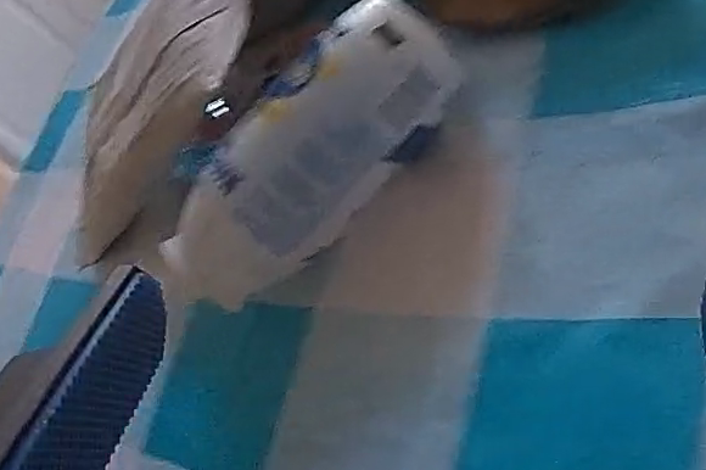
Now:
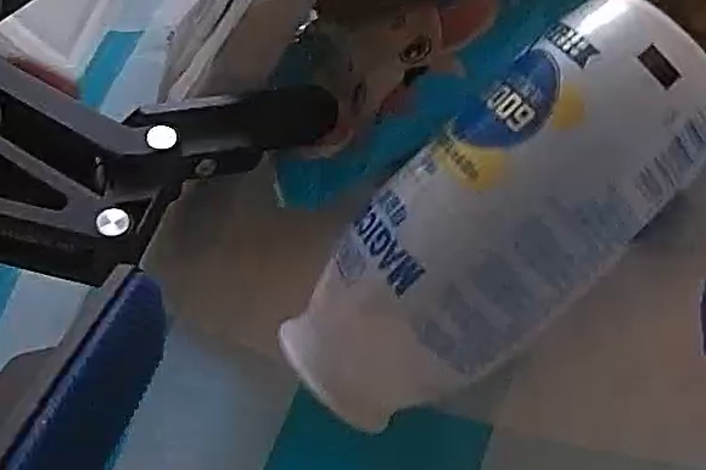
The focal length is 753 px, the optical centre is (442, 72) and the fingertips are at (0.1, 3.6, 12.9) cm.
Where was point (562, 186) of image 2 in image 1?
[327, 118]
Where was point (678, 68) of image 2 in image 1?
[405, 36]
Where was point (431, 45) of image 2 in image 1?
[282, 59]
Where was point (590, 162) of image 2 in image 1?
[345, 100]
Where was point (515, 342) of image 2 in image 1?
[314, 232]
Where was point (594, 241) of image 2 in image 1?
[354, 155]
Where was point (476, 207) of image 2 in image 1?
[272, 136]
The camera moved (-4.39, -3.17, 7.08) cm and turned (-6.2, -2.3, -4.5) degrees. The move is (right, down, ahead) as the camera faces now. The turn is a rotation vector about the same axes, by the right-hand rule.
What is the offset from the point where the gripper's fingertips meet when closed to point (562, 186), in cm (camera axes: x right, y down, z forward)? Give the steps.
Same point in image 1: (327, 118)
Lens distortion: small
Without the rotation = (327, 118) rotated by (6.2, 2.3, 4.5) degrees = (358, 29)
Disparity in x = 358 - 562 = -204 px
Pixels from centre = 358 - 442 = -84 px
Depth = (focal length * move right - pixels from centre * move ahead) / disparity = (753 * (-4.39) - (-84) * 7.08) / (-204) = (-3305.67 - (-594.72)) / (-204) = -2710.95 / (-204) = 13.3 cm
Right of the camera = (x - centre x) * depth / focal length = (562 - 442) * 13.3 / 753 = 2.1 cm
Down from the camera = (y - centre y) * depth / focal length = (186 - 72) * 13.3 / 753 = 2.0 cm
From the fingertips = (right, down, depth) - fingertips = (2.1, 2.0, 13.3) - (0.1, 3.6, 12.9) = (2.0, -1.6, 0.4) cm
Between the fingers? maybe
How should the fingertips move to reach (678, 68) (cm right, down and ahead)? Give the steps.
Same point in image 1: (405, 36)
Lens distortion: small
Without the rotation = (405, 36) rotated by (6.2, 2.3, 4.5) degrees = (441, -48)
Disparity in x = 441 - 678 = -237 px
Pixels from centre = 441 - 442 = -1 px
Depth = (focal length * move right - pixels from centre * move ahead) / disparity = (753 * (-4.39) - (-1) * 7.08) / (-237) = (-3305.67 - (-7.08)) / (-237) = -3298.59 / (-237) = 13.9 cm
Right of the camera = (x - centre x) * depth / focal length = (678 - 442) * 13.9 / 753 = 4.4 cm
Down from the camera = (y - centre y) * depth / focal length = (68 - 72) * 13.9 / 753 = -0.1 cm
From the fingertips = (right, down, depth) - fingertips = (4.4, -0.1, 13.9) - (0.1, 3.6, 12.9) = (4.3, -3.7, 1.0) cm
Between the fingers? no
